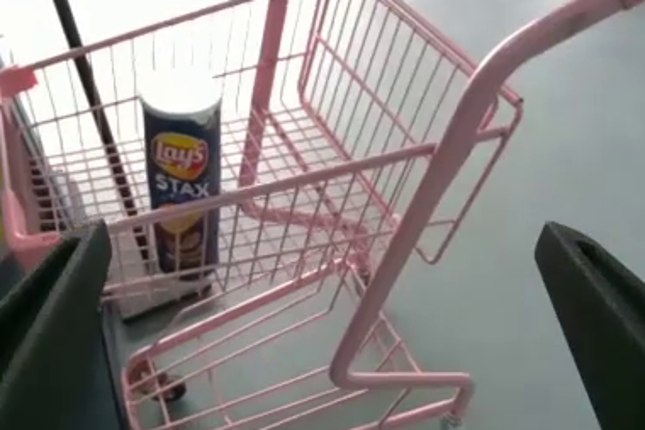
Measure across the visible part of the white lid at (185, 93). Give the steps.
True span ≈ 6.8 cm
Edges: (139, 85), (220, 99)
Span in pixels = √((220 − 139)² + (99 − 85)²) = 82 px
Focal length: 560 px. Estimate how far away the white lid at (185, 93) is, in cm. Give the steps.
Depth = focal length × true span / span in pixels = 560 × 6.8 / 82 = 46.4 cm
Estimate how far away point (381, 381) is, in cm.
80.9
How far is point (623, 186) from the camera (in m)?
1.592
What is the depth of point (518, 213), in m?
1.515
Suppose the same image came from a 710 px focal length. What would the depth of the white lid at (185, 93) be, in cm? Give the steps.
Depth = focal length × true span / span in pixels = 710 × 6.8 / 82 = 58.9 cm
